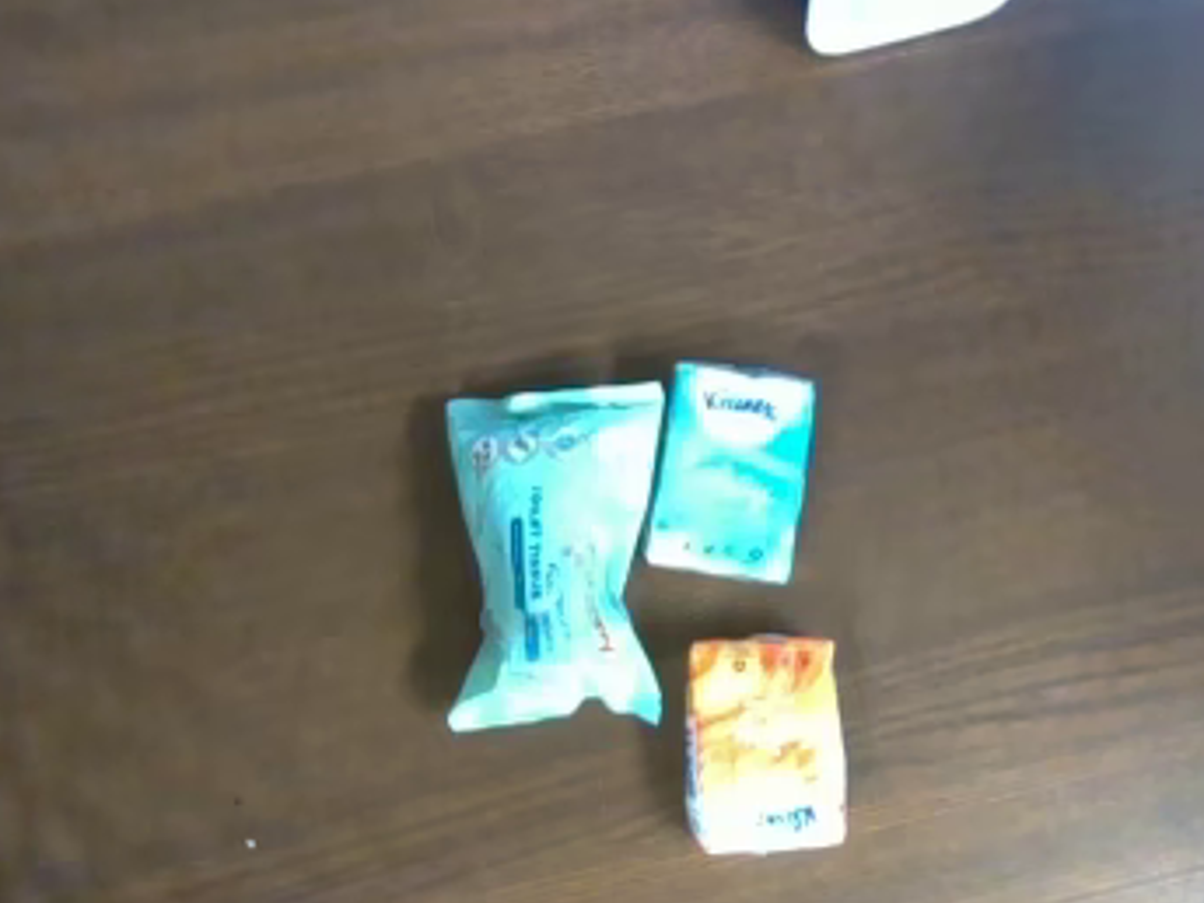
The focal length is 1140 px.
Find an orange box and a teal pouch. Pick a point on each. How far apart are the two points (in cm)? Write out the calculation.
Orange box: at (768, 782), depth ≈ 40.3 cm
Teal pouch: at (736, 442), depth ≈ 41.1 cm
Offset in the image plane ≈ 12.2 cm
Depth offset = 41.1 - 40.3 = 0.8 cm
Straight-line distance = √(offset in the image plane² + depth offset²) = √(12.2² + 0.8²) = 12.2 cm
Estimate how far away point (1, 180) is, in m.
0.429
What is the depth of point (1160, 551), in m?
0.447
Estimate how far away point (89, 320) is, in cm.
42.7
